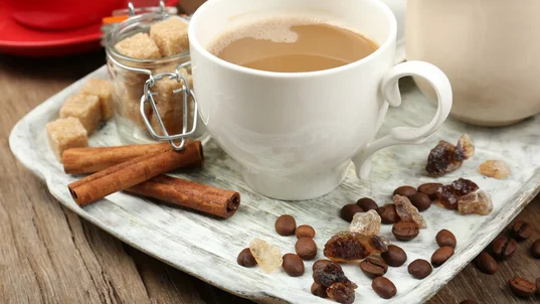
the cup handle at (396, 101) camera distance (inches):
18.6
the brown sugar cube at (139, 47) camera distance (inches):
20.6
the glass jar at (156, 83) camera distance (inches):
20.4
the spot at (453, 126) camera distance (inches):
21.5
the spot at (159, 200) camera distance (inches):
19.6
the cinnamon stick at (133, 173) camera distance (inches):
19.4
